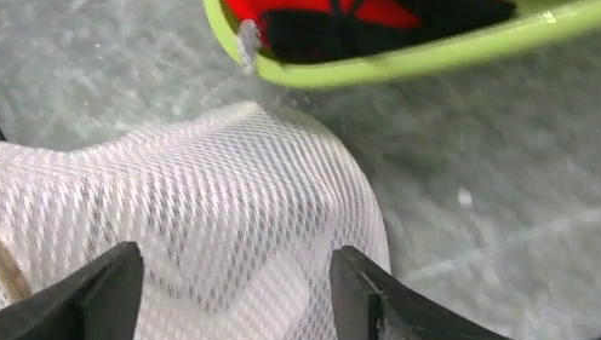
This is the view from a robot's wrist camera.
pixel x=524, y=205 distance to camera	258 mm
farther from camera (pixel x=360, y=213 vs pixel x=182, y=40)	Pixel x=182, y=40
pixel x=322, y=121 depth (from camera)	306 mm
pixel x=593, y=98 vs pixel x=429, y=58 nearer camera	Pixel x=429, y=58
